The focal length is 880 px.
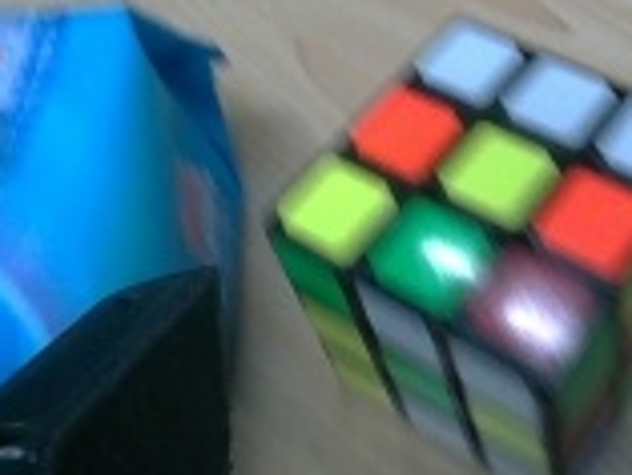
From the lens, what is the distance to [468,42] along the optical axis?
168mm

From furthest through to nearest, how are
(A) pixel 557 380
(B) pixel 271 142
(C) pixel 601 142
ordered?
1. (B) pixel 271 142
2. (C) pixel 601 142
3. (A) pixel 557 380

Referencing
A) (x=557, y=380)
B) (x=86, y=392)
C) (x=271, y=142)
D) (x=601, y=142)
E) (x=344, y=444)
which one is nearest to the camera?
(x=86, y=392)

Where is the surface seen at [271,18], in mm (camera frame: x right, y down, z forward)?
(-12, -65, 271)

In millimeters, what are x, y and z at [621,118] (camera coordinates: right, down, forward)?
(54, -21, 150)

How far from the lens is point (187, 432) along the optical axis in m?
0.085

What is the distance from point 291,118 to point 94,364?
173 mm

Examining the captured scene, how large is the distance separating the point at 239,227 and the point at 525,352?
0.107 m

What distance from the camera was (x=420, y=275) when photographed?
0.465 feet

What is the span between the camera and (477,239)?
5.62 inches

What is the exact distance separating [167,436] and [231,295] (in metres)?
0.125

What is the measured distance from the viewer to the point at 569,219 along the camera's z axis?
0.461 feet

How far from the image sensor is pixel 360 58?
9.93 inches

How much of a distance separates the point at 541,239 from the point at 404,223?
0.077 feet

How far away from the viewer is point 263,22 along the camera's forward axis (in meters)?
0.271

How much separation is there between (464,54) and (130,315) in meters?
0.101

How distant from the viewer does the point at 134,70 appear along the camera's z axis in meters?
0.165

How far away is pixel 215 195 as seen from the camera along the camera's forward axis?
20.5cm

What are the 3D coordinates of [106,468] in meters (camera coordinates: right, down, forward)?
(-0.016, 0.018, 0.072)

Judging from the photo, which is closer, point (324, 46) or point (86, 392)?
point (86, 392)

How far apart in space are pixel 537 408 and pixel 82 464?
0.276 feet

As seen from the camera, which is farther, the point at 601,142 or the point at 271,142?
the point at 271,142

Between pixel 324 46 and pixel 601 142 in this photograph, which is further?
pixel 324 46
